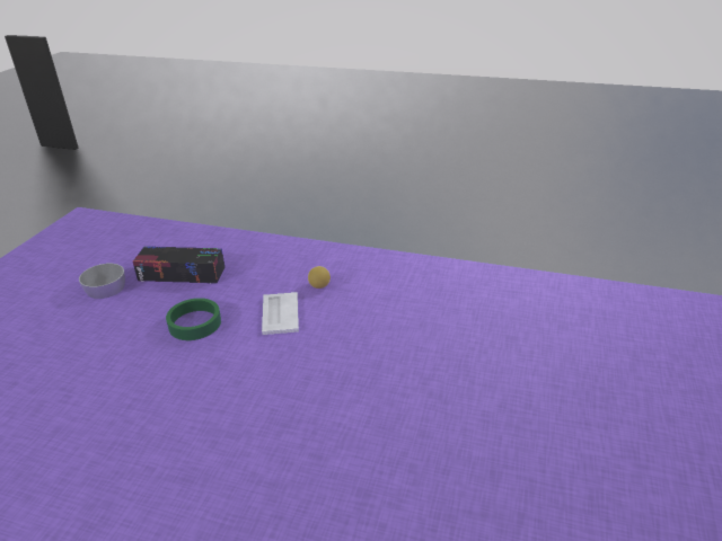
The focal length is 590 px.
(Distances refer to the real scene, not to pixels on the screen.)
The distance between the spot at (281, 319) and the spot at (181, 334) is 0.170 meters.
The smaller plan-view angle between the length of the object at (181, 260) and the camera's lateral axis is 5 degrees.
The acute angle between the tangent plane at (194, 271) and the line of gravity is 0 degrees.
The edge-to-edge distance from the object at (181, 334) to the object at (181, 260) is 0.081 meters.
